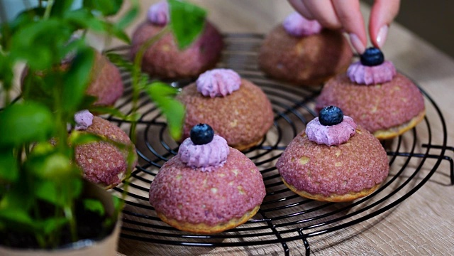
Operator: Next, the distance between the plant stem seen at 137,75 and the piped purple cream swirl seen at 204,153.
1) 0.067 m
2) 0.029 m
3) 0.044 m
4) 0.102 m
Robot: 4)
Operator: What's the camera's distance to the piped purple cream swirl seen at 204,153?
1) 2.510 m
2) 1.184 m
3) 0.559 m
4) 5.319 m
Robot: 3)
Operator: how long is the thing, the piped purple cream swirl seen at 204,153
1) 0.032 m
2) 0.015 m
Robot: 1)
